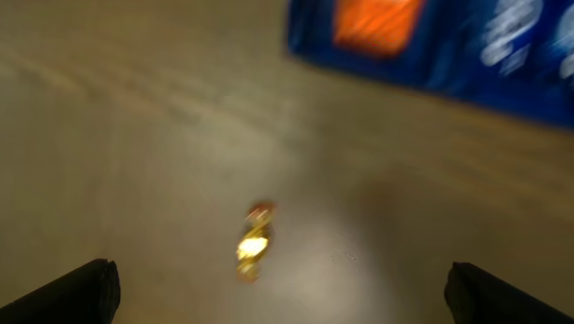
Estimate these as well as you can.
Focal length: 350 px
<question>Estimate depth: pixel (x=444, y=103). Tell me briefly.</question>
<answer>The camera is 248 mm from pixel (x=444, y=103).</answer>
<question>Measure how far pixel (x=444, y=103) and pixel (x=494, y=89) are from each other. Tell me briefly.</question>
<answer>Somewhere around 37 mm.</answer>
<question>What is the distance between the camera and pixel (x=390, y=120)? Tell me briefly.</question>
<answer>That's 253 mm.</answer>
<question>Work out how far pixel (x=364, y=292) is from the camera's viewpoint. Tell me briefly.</question>
<answer>Looks like 261 mm.</answer>
<question>Seen from the camera, which is farther off, pixel (x=494, y=89) or pixel (x=140, y=55)? Tell me briefly.</question>
<answer>Farther: pixel (x=140, y=55)</answer>
